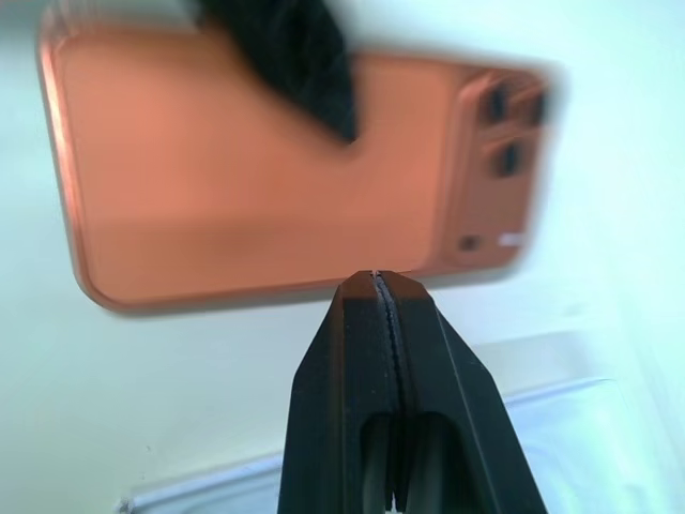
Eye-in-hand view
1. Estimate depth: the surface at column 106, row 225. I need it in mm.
About 152 mm from the camera.
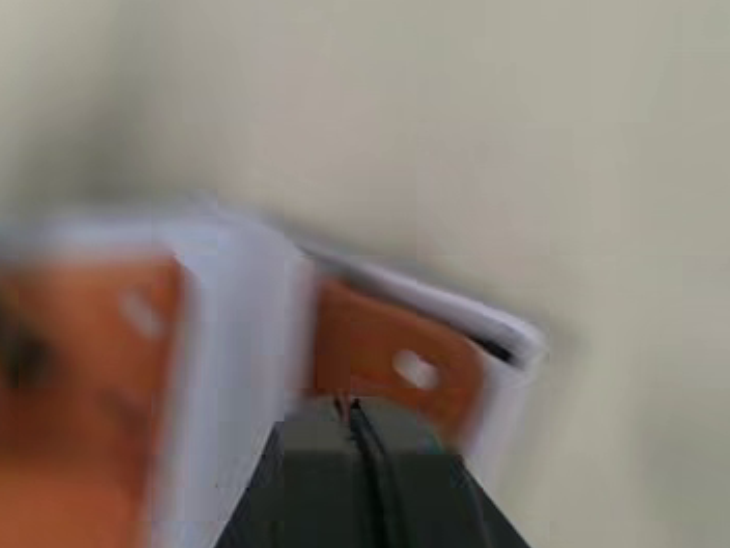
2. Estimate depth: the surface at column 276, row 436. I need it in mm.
About 77 mm from the camera.
